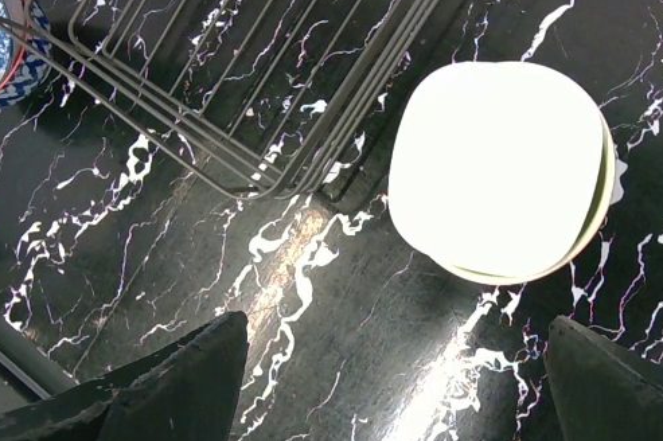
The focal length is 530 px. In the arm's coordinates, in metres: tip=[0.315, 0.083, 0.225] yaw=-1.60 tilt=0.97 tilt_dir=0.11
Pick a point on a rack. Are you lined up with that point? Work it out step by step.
Rack: at (245, 49)
Going straight down, the gripper lands at: (456, 313)
Error right in the picture ≈ -0.156 m
Error up in the picture ≈ 0.202 m
Picture right, in the arm's axes = (cos(yaw), sin(yaw)) = (cos(-1.60), sin(-1.60)) = (-0.029, -1.000)
Picture up, in the arm's axes = (-sin(yaw), cos(yaw)) = (1.000, -0.029)
Move = error right * picture right + error up * picture up = -0.156 * (-0.029, -1.000) + 0.202 * (1.000, -0.029) = (0.207, 0.150) m
Goal = tip + move = (0.315, 0.083) + (0.207, 0.150) = (0.522, 0.233) m
Length of the move = sqrt(0.207^2 + 0.150^2) = 0.256 m
Lined up (within 0.02 m)? 0.256 >= 0.02, so no
